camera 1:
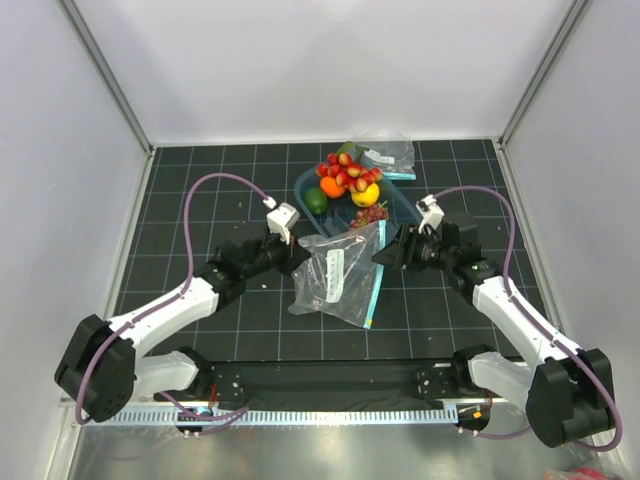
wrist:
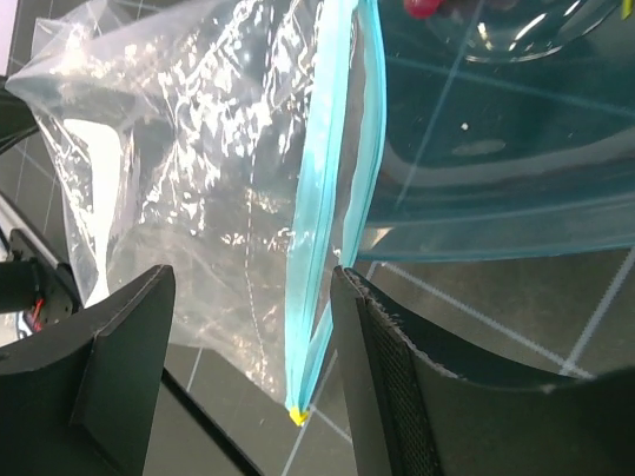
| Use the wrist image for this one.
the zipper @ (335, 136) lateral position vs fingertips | 25 mm to the right |
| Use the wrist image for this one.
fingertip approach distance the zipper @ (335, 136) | 25 mm |
